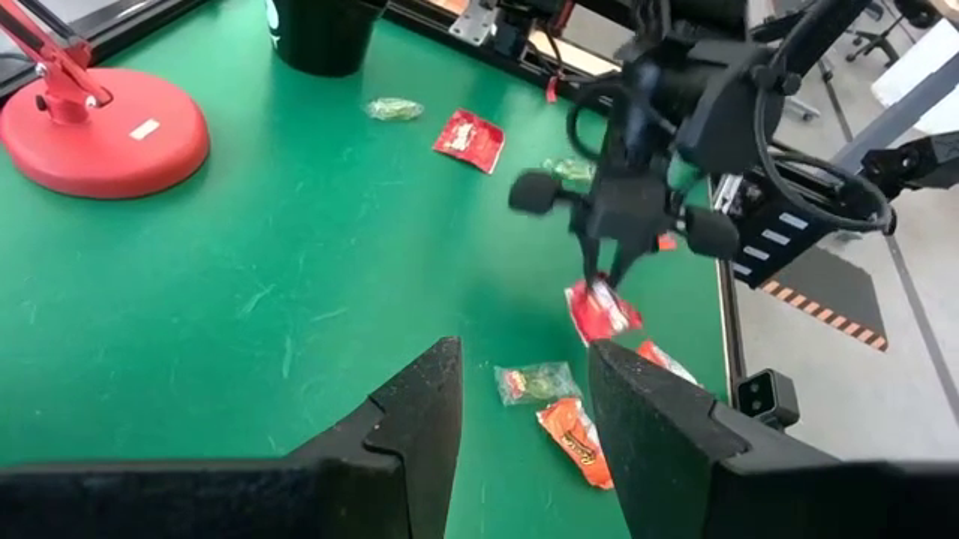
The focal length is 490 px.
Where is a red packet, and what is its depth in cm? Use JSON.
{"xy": [471, 141], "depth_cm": 58.3}
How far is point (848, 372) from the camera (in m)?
1.82
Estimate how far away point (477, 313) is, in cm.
44.8
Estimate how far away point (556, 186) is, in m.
0.41
